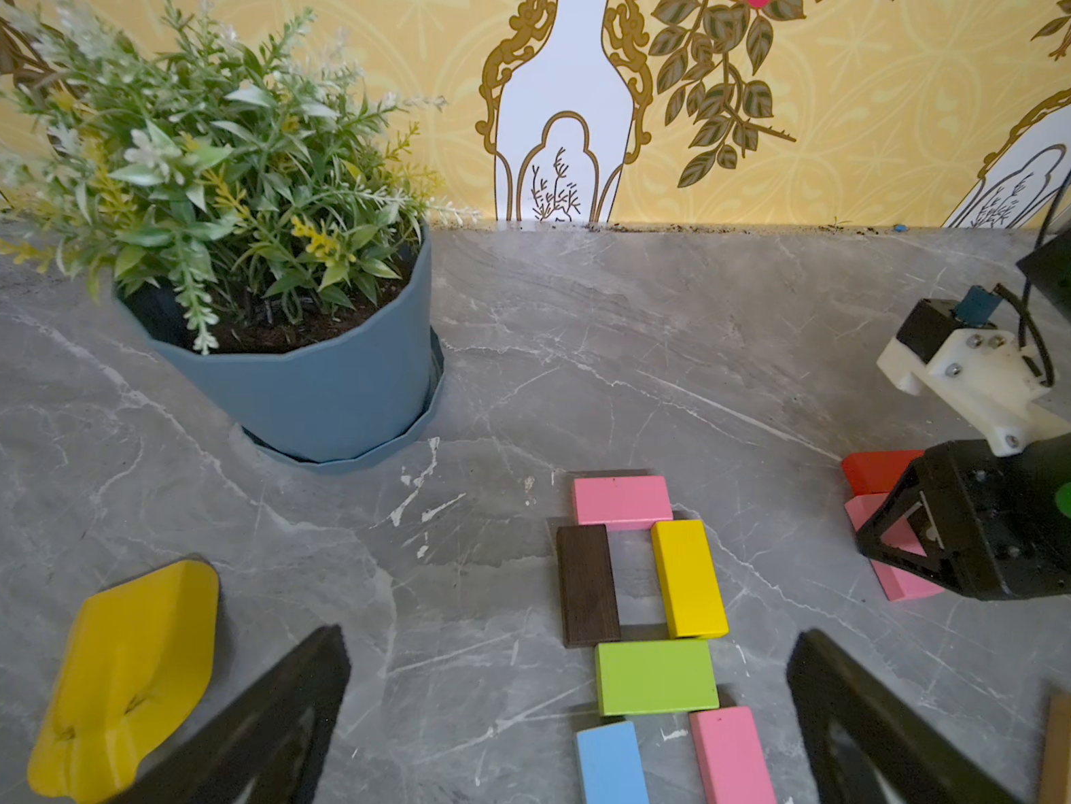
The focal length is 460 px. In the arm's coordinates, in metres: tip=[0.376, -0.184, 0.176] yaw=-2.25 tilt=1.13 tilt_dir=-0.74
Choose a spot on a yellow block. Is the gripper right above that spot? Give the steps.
Yellow block: pixel (685, 565)
Where the gripper would land: (520, 718)
Offset right in the picture ≈ 0.093 m
Offset up in the picture ≈ 0.068 m
Picture right, in the arm's axes = (cos(yaw), sin(yaw)) = (cos(-2.25), sin(-2.25)) = (-0.628, -0.778)
Picture up, in the arm's axes = (-sin(yaw), cos(yaw)) = (0.778, -0.628)
Move = offset right · picture right + offset up · picture up = 0.093 · (-0.628, -0.778) + 0.068 · (0.778, -0.628) = (-0.005, -0.115) m
Goal = tip + move = (0.376, -0.184) + (-0.005, -0.115) = (0.371, -0.299) m
Length of the move = √((-0.005)² + (-0.115)²) = 0.115 m
Lined up (within 0.02 m)? 0.115 ≥ 0.02, so no
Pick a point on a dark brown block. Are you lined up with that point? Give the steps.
Dark brown block: pixel (589, 610)
Where the gripper would land: (520, 718)
Offset right in the picture ≈ 0.035 m
Offset up in the picture ≈ 0.045 m
Picture right, in the arm's axes = (cos(yaw), sin(yaw)) = (cos(-2.25), sin(-2.25)) = (-0.628, -0.778)
Picture up, in the arm's axes = (-sin(yaw), cos(yaw)) = (0.778, -0.628)
Move = offset right · picture right + offset up · picture up = 0.035 · (-0.628, -0.778) + 0.045 · (0.778, -0.628) = (0.013, -0.055) m
Goal = tip + move = (0.376, -0.184) + (0.013, -0.055) = (0.389, -0.239) m
Length of the move = √(0.013² + (-0.055)²) = 0.057 m
Lined up (within 0.02 m)? 0.057 ≥ 0.02, so no
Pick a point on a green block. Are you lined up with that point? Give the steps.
Green block: pixel (653, 675)
Where the gripper would land: (520, 718)
Offset right in the picture ≈ 0.066 m
Offset up in the picture ≈ 0.016 m
Picture right, in the arm's axes = (cos(yaw), sin(yaw)) = (cos(-2.25), sin(-2.25)) = (-0.628, -0.778)
Picture up, in the arm's axes = (-sin(yaw), cos(yaw)) = (0.778, -0.628)
Move = offset right · picture right + offset up · picture up = 0.066 · (-0.628, -0.778) + 0.016 · (0.778, -0.628) = (-0.029, -0.061) m
Goal = tip + move = (0.376, -0.184) + (-0.029, -0.061) = (0.347, -0.245) m
Length of the move = √((-0.029)² + (-0.061)²) = 0.068 m
Lined up (within 0.02 m)? 0.068 ≥ 0.02, so no
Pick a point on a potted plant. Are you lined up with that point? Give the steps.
Potted plant: pixel (223, 182)
Where the gripper would land: (520, 718)
Offset right in the picture ≈ -0.119 m
Offset up in the picture ≈ 0.134 m
Picture right, in the arm's axes = (cos(yaw), sin(yaw)) = (cos(-2.25), sin(-2.25)) = (-0.628, -0.778)
Picture up, in the arm's axes = (-sin(yaw), cos(yaw)) = (0.778, -0.628)
Move = offset right · picture right + offset up · picture up = -0.119 · (-0.628, -0.778) + 0.134 · (0.778, -0.628) = (0.179, 0.008) m
Goal = tip + move = (0.376, -0.184) + (0.179, 0.008) = (0.555, -0.176) m
Length of the move = √(0.179² + 0.008²) = 0.179 m
Lined up (within 0.02 m)? 0.179 ≥ 0.02, so no
